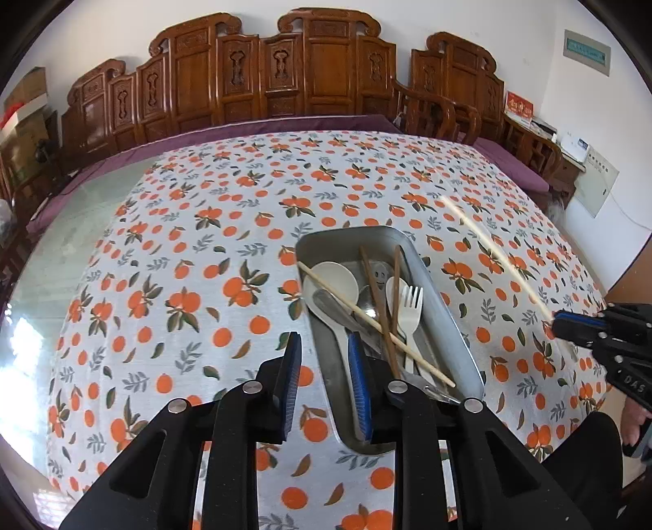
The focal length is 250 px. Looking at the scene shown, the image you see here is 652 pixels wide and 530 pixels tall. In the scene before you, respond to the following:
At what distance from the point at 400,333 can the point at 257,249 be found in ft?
0.660

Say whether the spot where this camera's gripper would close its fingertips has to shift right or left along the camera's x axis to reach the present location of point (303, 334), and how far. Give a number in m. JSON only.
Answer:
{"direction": "left", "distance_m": 0.021}

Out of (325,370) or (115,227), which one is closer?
(325,370)

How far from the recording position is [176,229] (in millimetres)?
336

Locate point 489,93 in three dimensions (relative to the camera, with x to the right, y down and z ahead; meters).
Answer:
(1.045, -1.169, 1.010)

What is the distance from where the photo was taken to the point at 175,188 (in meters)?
0.414

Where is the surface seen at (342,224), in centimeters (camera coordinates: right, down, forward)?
(2.4, -7.6, 35.0)

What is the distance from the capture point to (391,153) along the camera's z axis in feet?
1.757

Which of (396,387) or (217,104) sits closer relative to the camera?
(396,387)

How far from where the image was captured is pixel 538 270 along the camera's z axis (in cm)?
31.8

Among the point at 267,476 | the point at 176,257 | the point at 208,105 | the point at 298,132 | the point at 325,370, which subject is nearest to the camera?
the point at 267,476

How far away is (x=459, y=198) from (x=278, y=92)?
1.069 m

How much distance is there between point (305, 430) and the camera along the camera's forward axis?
18.3 centimetres

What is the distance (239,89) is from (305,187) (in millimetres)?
1023

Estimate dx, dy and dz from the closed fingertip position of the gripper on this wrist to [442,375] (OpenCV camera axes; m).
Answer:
(0.105, 0.053, 0.065)

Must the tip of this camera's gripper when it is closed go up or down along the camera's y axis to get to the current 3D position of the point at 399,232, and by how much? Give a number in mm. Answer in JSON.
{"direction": "up", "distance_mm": 83}

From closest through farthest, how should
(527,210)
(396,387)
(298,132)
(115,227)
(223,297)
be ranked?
(396,387), (223,297), (115,227), (527,210), (298,132)

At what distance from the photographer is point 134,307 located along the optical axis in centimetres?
24.5

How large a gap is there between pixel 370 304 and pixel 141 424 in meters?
0.265

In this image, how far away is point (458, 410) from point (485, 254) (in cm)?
34.4

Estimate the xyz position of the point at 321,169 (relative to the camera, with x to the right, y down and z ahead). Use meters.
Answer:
(-0.008, -0.208, 0.455)

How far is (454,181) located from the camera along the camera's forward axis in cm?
47.2

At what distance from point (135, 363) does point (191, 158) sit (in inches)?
20.02

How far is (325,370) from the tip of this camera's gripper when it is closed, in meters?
0.099

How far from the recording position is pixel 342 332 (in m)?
0.227

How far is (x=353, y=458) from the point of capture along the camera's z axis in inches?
6.64

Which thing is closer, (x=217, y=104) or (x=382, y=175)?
(x=382, y=175)
